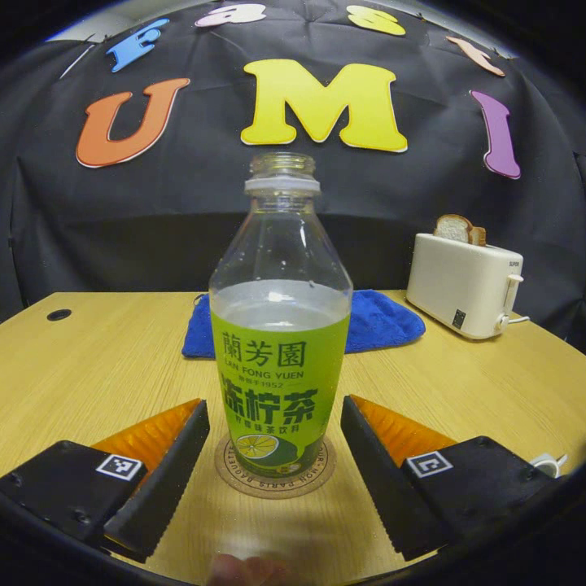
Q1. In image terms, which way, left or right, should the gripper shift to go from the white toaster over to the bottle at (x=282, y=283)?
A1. Left

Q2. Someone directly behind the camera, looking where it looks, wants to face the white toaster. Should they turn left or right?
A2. Right

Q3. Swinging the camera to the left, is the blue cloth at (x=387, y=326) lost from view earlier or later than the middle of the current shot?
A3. Earlier

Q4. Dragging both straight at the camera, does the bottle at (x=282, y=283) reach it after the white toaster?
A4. No

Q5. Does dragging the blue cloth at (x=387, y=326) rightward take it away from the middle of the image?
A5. Yes

